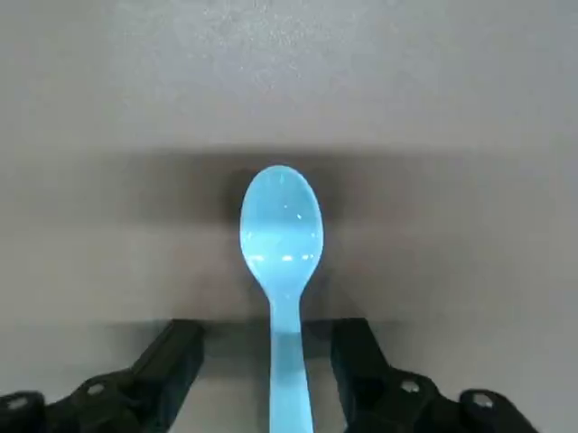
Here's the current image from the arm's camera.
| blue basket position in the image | not in view |
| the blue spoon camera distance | 129 mm |
